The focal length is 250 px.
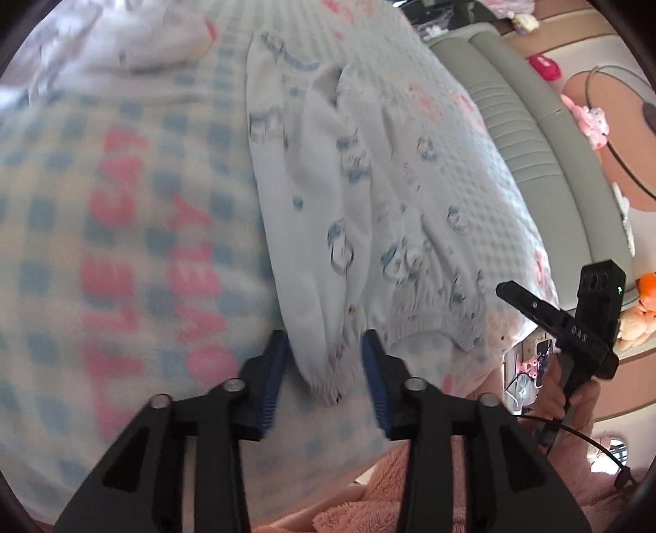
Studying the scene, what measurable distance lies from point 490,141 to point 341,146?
735mm

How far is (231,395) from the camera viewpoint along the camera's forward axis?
71 mm

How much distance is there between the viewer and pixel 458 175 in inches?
16.57

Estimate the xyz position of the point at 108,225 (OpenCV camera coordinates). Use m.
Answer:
(-0.091, -0.020, 0.078)

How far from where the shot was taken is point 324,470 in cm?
12.3

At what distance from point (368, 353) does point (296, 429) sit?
0.064 metres

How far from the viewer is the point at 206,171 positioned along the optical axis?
0.124m

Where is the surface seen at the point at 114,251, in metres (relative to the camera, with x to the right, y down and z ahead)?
(-0.087, -0.008, 0.079)

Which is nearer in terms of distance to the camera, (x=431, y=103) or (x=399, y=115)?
(x=399, y=115)

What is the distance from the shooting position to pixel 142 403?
70mm

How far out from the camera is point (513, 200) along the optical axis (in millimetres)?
561

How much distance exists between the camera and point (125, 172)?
0.087 meters

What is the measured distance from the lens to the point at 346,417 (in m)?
0.144

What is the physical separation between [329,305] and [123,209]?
0.111 meters

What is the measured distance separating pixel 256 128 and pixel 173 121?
2.35 inches

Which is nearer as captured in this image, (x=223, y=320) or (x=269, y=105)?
(x=223, y=320)

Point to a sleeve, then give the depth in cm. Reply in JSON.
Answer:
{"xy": [283, 197], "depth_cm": 14.2}

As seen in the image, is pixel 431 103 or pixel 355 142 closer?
pixel 355 142
